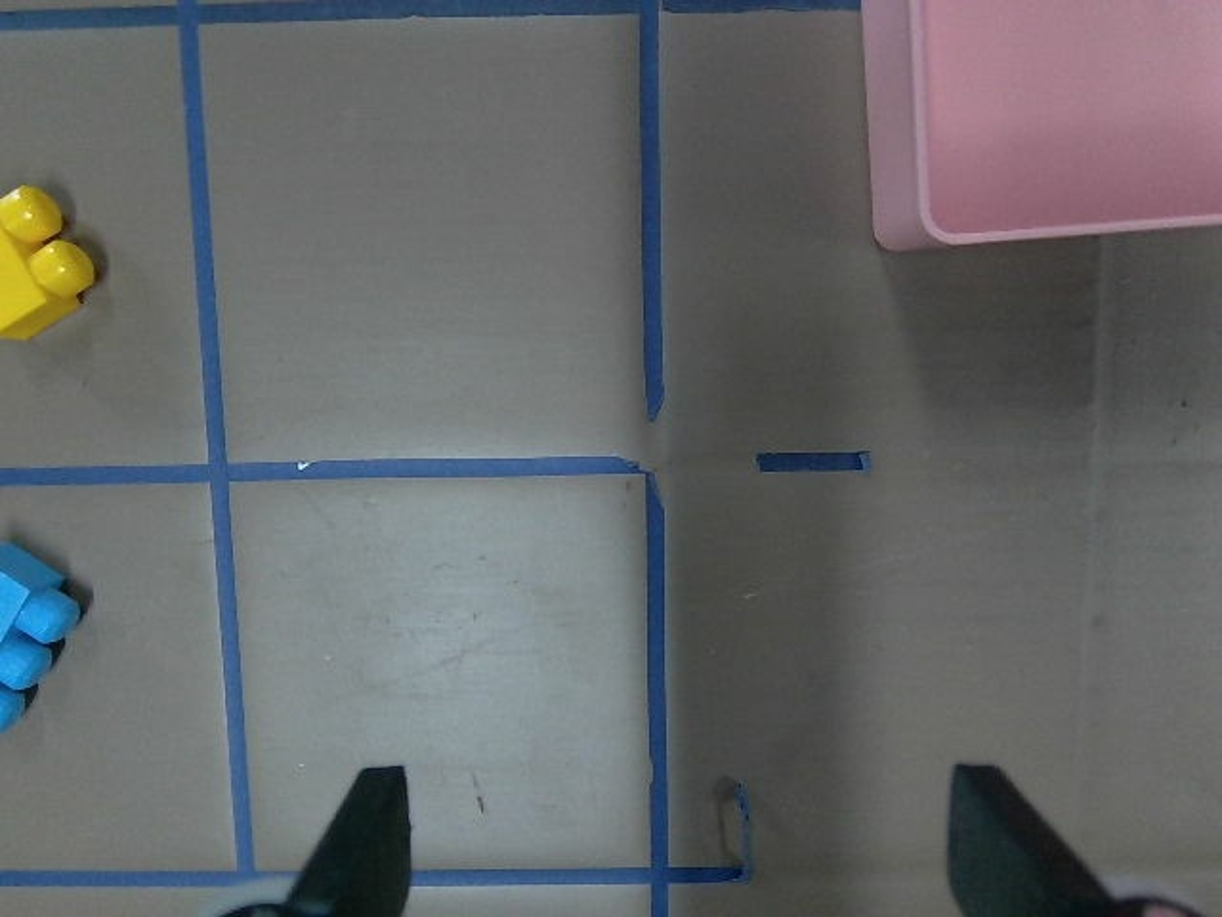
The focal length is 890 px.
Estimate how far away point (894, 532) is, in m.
0.49
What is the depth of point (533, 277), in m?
0.47
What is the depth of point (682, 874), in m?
0.51
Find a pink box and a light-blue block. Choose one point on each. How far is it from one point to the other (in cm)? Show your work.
Pink box: pixel (1033, 119), depth ≈ 45.8 cm
Light-blue block: pixel (23, 658), depth ≈ 47.7 cm
Offset across the image ≈ 60.7 cm
Depth offset = 47.7 − 45.8 = 1.9 cm
Straight-line distance = √(offset across the image² + depth offset²) = √(60.7² + 1.9²) = 60.7 cm
